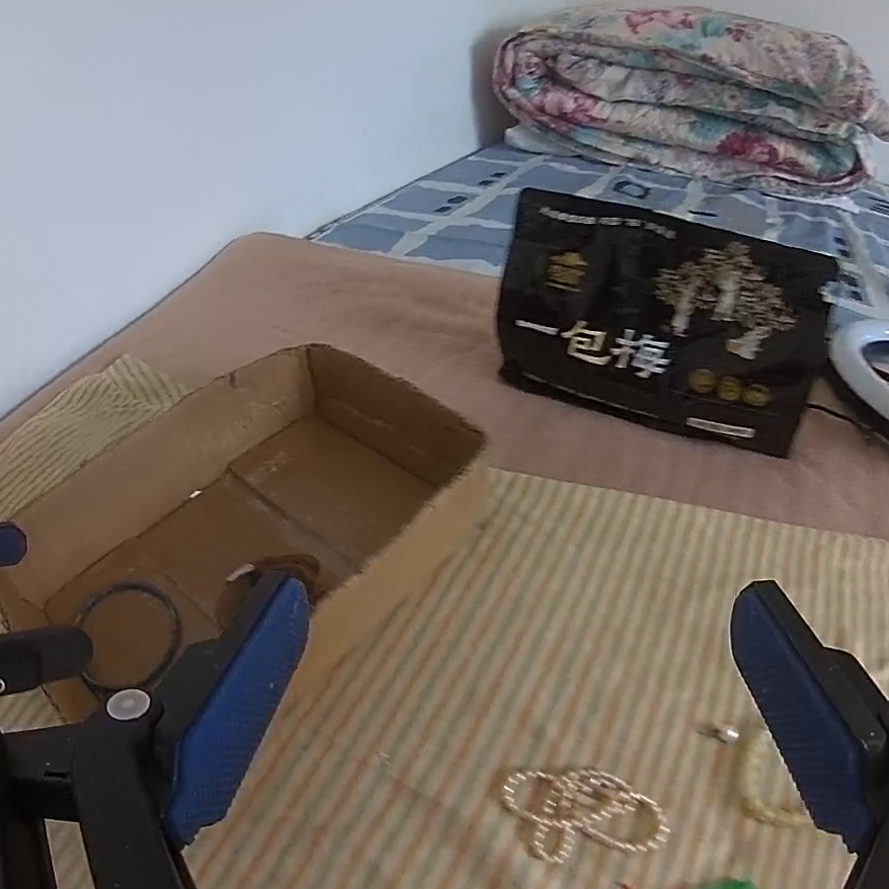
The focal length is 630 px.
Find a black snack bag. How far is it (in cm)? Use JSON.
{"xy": [657, 320], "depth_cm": 42.5}
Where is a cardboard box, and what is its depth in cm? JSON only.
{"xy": [308, 453], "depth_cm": 40.0}
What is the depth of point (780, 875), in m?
0.196
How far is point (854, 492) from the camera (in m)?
0.397
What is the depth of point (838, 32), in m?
1.152
